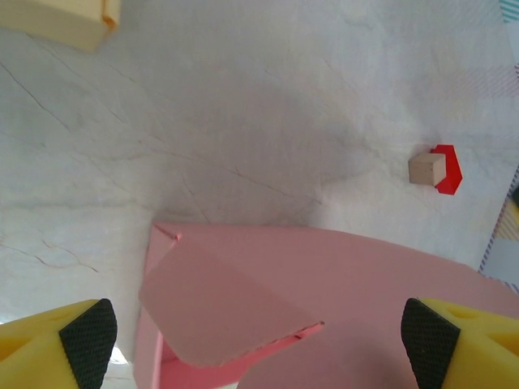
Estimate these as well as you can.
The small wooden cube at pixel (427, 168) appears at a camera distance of 366 mm.
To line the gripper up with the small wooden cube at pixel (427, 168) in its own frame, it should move 200 mm right and 60 mm down.
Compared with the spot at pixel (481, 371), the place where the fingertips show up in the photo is higher.
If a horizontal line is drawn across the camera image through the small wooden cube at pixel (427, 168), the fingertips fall below it.
